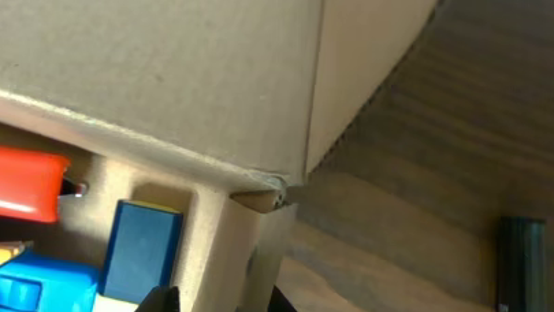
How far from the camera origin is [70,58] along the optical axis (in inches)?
3.70

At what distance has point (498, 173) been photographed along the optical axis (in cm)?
19.3

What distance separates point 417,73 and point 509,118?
42mm

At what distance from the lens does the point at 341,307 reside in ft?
0.580

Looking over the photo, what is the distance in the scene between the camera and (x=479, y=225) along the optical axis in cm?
19.0

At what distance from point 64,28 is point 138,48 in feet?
0.061

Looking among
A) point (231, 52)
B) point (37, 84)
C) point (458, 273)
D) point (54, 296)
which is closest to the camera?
point (37, 84)

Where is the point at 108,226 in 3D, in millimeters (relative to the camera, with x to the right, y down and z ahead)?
(-63, 26, 159)

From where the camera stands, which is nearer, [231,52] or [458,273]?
[231,52]

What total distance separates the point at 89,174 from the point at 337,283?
4.08 inches

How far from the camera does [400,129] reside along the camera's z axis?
0.615ft

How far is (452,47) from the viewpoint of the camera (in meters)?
0.194

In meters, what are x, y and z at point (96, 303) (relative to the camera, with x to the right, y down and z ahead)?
(-0.063, 0.051, 0.147)

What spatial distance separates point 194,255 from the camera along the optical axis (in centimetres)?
16.4

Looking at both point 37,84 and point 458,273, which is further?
point 458,273

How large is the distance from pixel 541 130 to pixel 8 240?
0.700 ft

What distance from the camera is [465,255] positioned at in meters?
0.188
